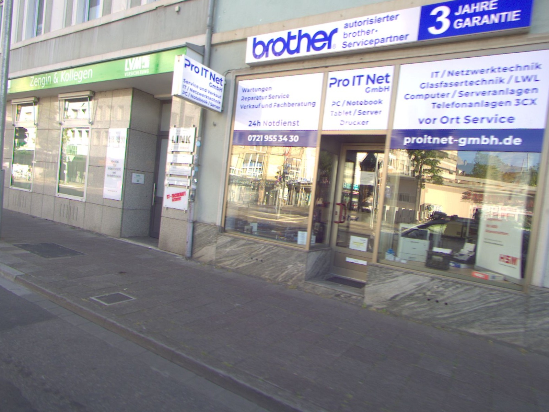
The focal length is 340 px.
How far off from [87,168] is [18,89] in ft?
11.2

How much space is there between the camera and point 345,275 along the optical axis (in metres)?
5.65

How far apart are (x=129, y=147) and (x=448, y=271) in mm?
6824

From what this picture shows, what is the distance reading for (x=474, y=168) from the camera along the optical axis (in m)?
11.0

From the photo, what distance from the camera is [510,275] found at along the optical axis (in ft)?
13.0

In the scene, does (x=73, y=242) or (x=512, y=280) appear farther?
(x=73, y=242)

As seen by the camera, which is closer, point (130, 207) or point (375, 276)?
point (375, 276)

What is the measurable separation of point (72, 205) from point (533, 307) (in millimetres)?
9684

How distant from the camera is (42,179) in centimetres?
985

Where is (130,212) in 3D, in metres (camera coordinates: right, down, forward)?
(-3.28, 0.13, 7.93)

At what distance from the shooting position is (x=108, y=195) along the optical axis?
8065mm

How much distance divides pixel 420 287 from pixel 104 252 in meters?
5.39

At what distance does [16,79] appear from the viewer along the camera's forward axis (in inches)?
387

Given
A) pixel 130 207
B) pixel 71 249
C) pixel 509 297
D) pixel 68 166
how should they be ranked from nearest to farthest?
pixel 509 297 → pixel 71 249 → pixel 130 207 → pixel 68 166

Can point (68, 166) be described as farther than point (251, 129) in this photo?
Yes

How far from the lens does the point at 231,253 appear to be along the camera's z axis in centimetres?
590

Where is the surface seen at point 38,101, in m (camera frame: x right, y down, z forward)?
(-6.68, -2.83, 10.10)

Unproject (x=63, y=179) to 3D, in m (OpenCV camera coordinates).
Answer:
(-5.64, -0.69, 9.47)

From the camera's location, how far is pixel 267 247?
18.1ft

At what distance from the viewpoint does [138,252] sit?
663 centimetres

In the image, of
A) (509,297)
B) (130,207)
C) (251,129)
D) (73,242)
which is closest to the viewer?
(509,297)

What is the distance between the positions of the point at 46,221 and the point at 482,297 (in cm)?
1016

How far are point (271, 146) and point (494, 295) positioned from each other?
147 inches
